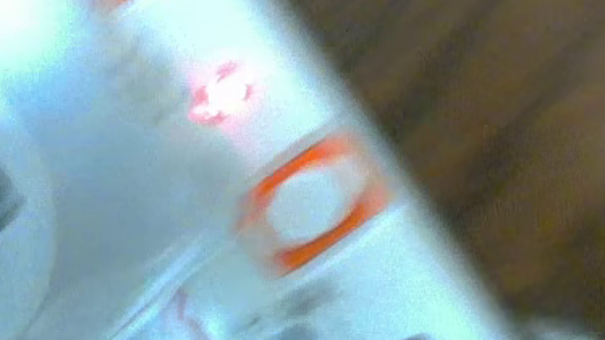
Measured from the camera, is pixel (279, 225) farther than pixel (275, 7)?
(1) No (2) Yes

(1) No

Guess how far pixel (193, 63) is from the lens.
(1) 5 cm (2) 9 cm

(2) 9 cm

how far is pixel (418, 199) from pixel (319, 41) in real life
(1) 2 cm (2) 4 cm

(2) 4 cm

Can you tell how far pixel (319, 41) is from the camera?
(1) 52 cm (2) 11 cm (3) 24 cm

(2) 11 cm

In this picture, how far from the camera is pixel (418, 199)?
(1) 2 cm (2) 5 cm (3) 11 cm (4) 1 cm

(3) 11 cm

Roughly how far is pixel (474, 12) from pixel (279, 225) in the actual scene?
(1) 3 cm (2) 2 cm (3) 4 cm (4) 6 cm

(4) 6 cm

